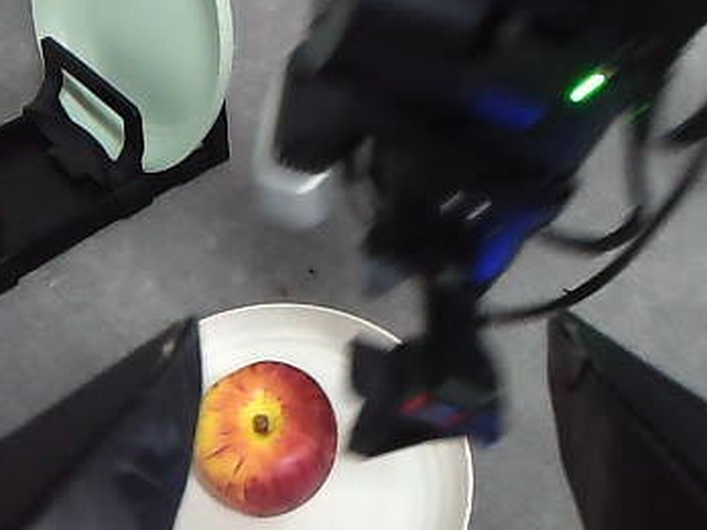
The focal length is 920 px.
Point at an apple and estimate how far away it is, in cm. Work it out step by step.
Location: (265, 435)
Opposite edges: (266, 362), (266, 516)
Size in pixels = 516 − 362 = 154 px
Actual size ≈ 7.8 cm
Distance from the camera = focal length × actual size ÷ size in pixels = 920 × 7.8 ÷ 154 = 46.6 cm
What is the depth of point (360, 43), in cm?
27.8
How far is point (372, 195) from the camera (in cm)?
36.0
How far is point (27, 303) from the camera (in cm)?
56.6
